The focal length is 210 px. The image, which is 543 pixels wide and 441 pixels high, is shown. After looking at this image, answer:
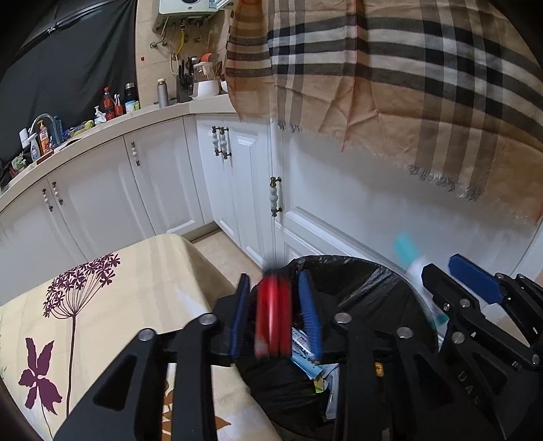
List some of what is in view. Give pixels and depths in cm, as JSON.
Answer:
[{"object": "red packet", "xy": [273, 319], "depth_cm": 9.4}, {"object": "table", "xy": [136, 271], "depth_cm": 20.9}]

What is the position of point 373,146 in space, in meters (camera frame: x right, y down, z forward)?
(0.131, -0.108, 0.239)

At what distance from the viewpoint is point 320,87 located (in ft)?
0.837

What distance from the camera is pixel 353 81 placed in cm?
20.8

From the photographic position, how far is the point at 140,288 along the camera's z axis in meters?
0.190

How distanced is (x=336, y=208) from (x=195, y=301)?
1.104 feet

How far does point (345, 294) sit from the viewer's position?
32.2cm

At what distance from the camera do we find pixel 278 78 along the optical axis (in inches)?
12.23

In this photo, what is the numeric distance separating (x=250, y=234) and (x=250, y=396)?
73.6 cm

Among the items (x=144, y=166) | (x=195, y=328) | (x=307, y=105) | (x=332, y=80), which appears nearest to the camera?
(x=195, y=328)

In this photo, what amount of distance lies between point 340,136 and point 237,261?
864 mm

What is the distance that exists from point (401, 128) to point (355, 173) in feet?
0.492

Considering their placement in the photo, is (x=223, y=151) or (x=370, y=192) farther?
(x=223, y=151)

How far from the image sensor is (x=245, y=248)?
3.130 feet

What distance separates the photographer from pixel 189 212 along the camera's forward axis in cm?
108.9

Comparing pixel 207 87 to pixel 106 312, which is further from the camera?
pixel 207 87

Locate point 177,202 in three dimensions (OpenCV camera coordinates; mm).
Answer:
(-511, -135, 1009)

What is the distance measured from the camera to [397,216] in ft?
1.021
